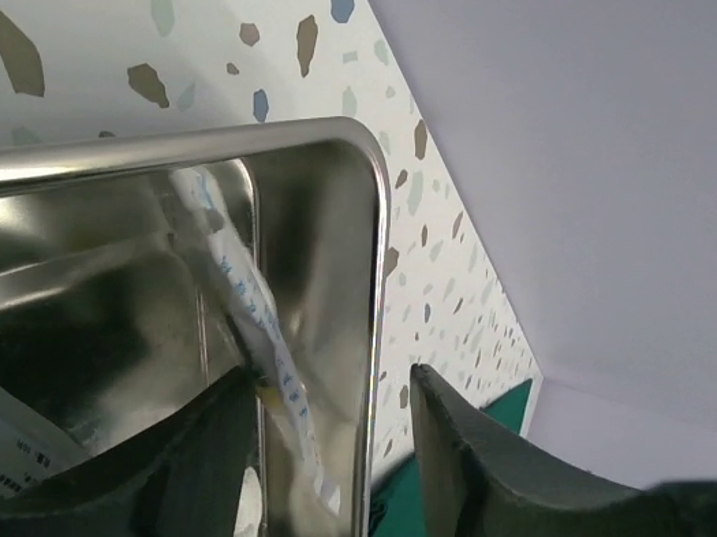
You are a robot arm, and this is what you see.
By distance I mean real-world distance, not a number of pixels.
The distance of the spot at pixel (x=138, y=215) from the spot at pixel (x=287, y=156) is about 4.3 centimetres.
The camera is separated from the spot at pixel (x=235, y=504) by 11.6 centimetres.
The actual distance between the spot at pixel (x=372, y=533) and the spot at pixel (x=387, y=325) is close to 13.1 centimetres.
